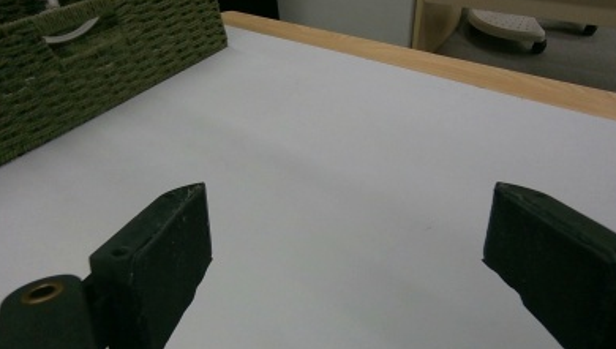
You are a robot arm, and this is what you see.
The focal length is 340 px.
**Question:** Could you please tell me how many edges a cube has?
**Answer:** Twelve edges

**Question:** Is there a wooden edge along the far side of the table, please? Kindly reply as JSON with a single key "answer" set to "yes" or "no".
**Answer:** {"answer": "yes"}

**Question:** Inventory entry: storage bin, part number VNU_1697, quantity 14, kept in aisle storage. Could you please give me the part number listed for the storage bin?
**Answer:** The part number listed for the storage bin is VNU_1697.

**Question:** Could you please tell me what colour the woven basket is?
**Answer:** Dark green

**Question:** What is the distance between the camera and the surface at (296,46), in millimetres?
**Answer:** I'd estimate 517 mm.

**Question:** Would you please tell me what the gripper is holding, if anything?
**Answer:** Nothing

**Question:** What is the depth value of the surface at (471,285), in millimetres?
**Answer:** 227 mm, roughly.

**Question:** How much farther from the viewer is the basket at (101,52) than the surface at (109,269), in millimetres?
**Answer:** Just about 345 mm.

